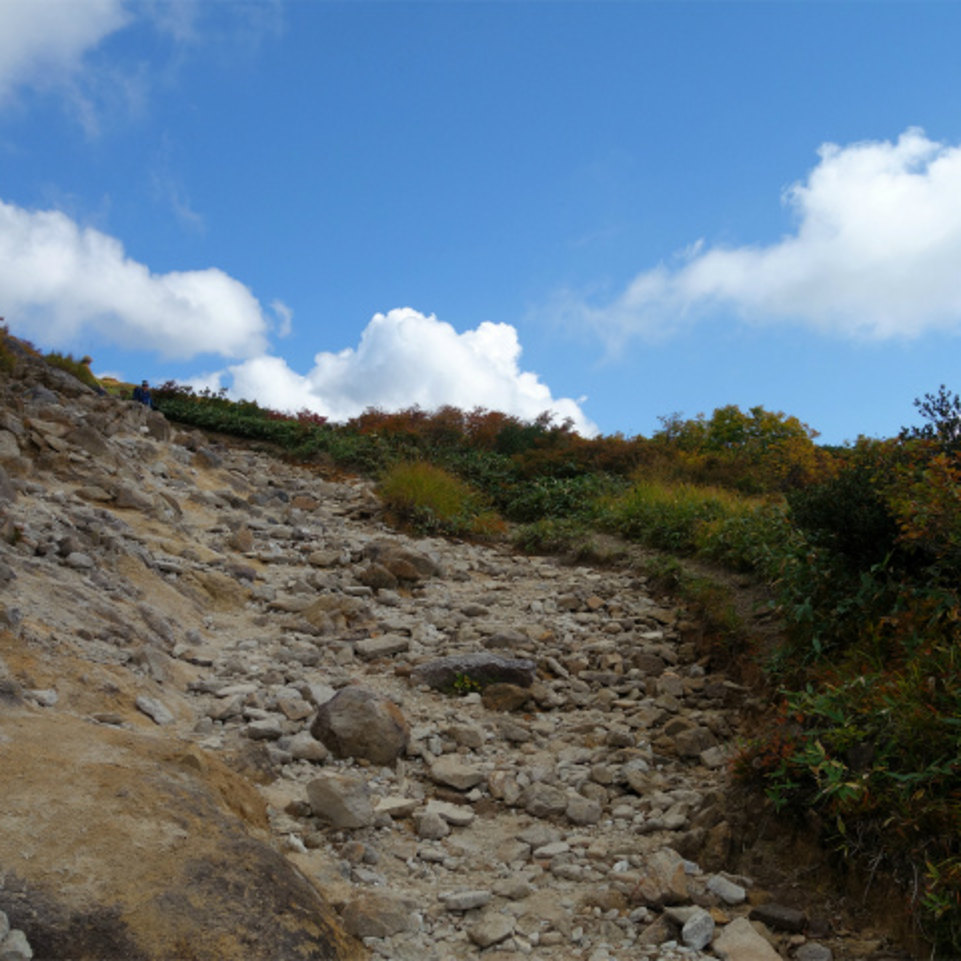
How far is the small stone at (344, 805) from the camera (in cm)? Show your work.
Edge pixels: (307, 802), (372, 802)
Actual span ≈ 34.0 cm
Apparent span = 372 - 307 = 65 px
Focal length ≈ 860 px
Distance from the camera = focal length × actual span / apparent span = 860 × 34.0 / 65 = 449.8 cm
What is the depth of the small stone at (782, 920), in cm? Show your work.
Edge pixels: (751, 910), (807, 925)
Actual span ≈ 25.5 cm
Apparent span = √((807 - 751)² + (925 - 910)²) = 58 px
Distance from the camera = focal length × actual span / apparent span = 860 × 25.5 / 58 = 378.1 cm
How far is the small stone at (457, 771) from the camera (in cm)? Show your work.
Edge pixels: (430, 765), (485, 780)
Actual span ≈ 34.8 cm
Apparent span = √((485 - 430)² + (780 - 765)²) = 57 px
Distance from the camera = focal length × actual span / apparent span = 860 × 34.8 / 57 = 525.1 cm
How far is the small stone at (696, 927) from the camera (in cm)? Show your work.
Edge pixels: (699, 909), (699, 950)
Actual span ≈ 18.1 cm
Apparent span = 950 - 909 = 41 px
Distance from the camera = focal length × actual span / apparent span = 860 × 18.1 / 41 = 379.7 cm
